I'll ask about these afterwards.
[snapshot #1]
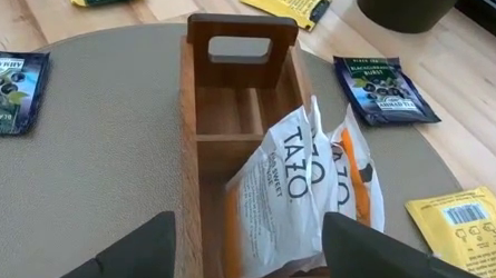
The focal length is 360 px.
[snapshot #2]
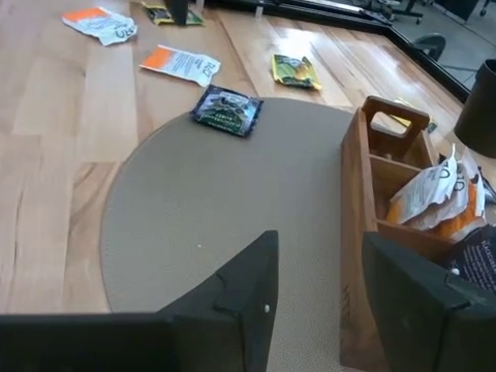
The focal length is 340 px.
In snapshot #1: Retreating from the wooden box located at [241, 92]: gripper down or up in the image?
down

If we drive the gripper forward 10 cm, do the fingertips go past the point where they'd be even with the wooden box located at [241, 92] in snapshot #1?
no

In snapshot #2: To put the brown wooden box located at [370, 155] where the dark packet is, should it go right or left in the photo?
left

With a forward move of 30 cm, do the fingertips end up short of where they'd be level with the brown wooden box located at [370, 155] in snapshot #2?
no

